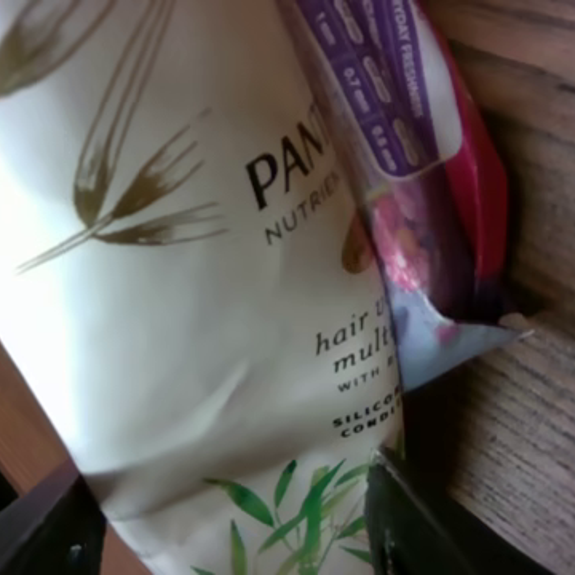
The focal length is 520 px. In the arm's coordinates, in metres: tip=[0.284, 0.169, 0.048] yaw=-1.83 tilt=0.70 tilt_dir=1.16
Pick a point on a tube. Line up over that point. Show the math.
Tube: at (130, 288)
Spot straight below the gripper: (235, 475)
Gap right in the image: about -0.003 m
Gap up in the image: about 0.040 m
Image right, in the arm's axes = (cos(yaw), sin(yaw)) = (cos(-1.83), sin(-1.83)) = (-0.256, -0.967)
Image up, in the arm's axes = (-sin(yaw), cos(yaw)) = (0.967, -0.256)
Move = gap right * image right + gap up * image up = -0.003 * (-0.256, -0.967) + 0.040 * (0.967, -0.256) = (0.039, -0.007) m
New position = tip + move = (0.284, 0.169) + (0.039, -0.007) = (0.323, 0.162) m
Distance to move = sqrt(0.039^2 + (-0.007)^2) = 0.040 m
Lined up to begin with (within 0.02 m)? 0.040 >= 0.02, so no
